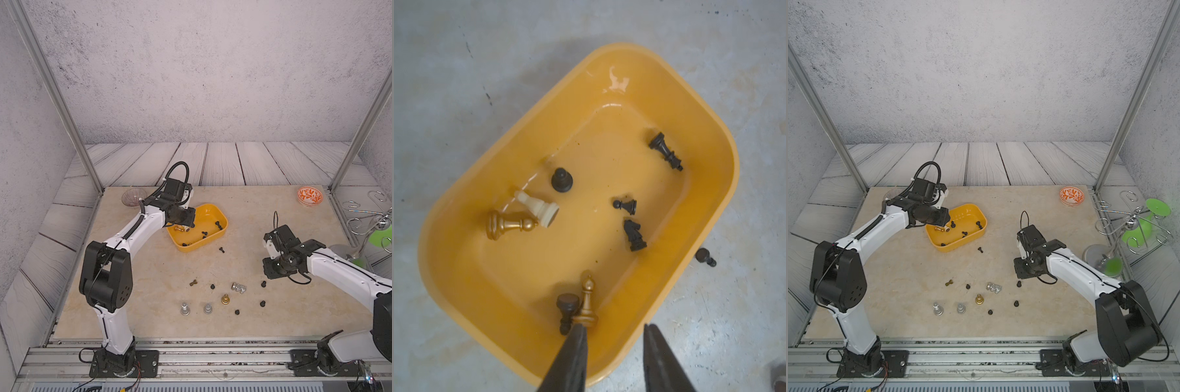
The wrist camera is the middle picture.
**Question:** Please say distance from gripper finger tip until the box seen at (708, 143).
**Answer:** 183mm

